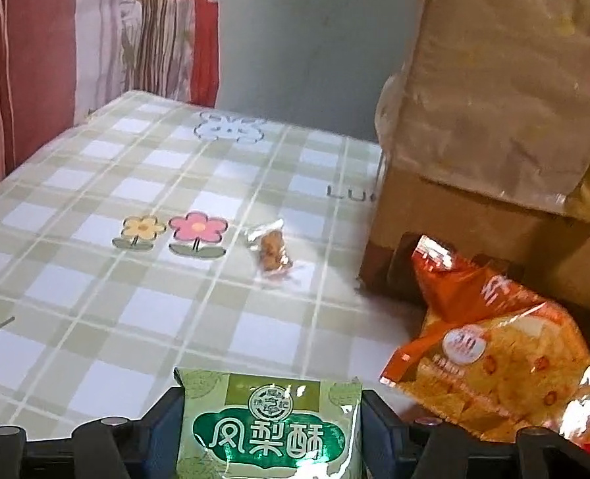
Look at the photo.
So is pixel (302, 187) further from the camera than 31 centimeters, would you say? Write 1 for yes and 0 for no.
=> 1
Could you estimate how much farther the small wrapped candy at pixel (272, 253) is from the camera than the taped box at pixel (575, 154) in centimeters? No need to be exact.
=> 9 centimeters
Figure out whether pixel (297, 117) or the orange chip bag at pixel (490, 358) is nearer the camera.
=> the orange chip bag at pixel (490, 358)
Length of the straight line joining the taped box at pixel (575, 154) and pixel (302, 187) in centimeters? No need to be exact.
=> 23 centimeters
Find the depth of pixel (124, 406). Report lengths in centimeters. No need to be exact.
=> 21 centimeters
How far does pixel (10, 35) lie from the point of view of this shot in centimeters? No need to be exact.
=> 37 centimeters
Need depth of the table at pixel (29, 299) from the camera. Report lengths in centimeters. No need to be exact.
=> 26 centimeters
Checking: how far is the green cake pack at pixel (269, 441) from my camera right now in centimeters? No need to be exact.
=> 12 centimeters
